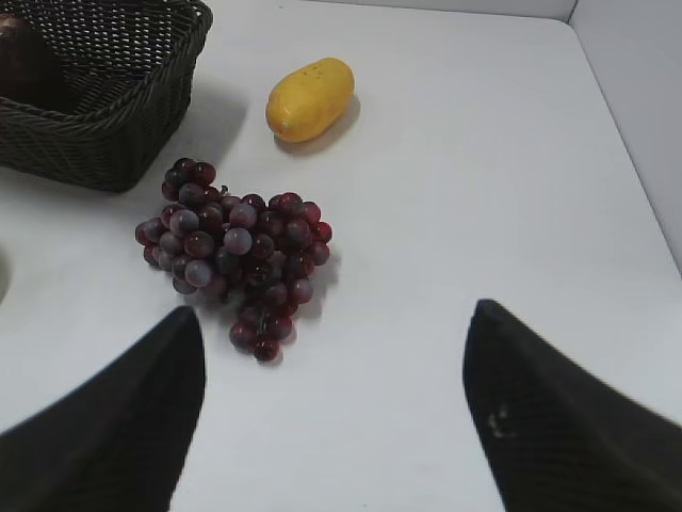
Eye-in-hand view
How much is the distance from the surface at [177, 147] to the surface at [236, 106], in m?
They're about 0.082m apart.
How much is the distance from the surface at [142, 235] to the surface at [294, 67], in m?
They're about 0.295m apart.
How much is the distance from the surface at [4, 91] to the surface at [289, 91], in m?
They're about 0.240m apart.
